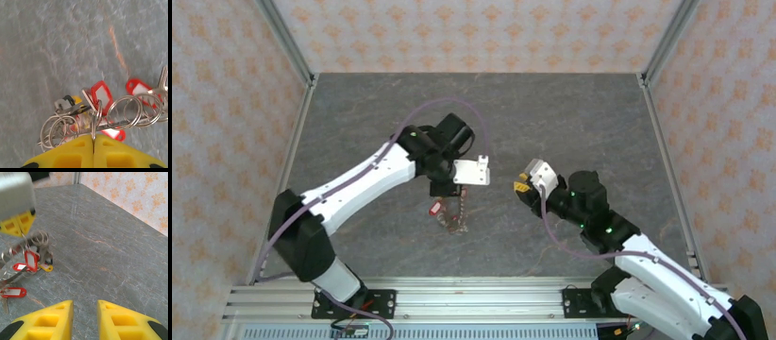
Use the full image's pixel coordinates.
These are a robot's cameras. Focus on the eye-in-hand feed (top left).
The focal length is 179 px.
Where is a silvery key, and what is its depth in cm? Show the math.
Location: (164, 76)
Endpoints: (160, 88), (166, 65)
Size in pixels = √((166 − 160)² + (88 − 65)²) = 24 px
True size ≈ 3.0 cm
Depth = focal length × true size / size in pixels = 179 × 3.0 / 24 = 22.4 cm
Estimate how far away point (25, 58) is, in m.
0.25
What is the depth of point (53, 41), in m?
0.24
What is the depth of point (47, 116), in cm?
26.2
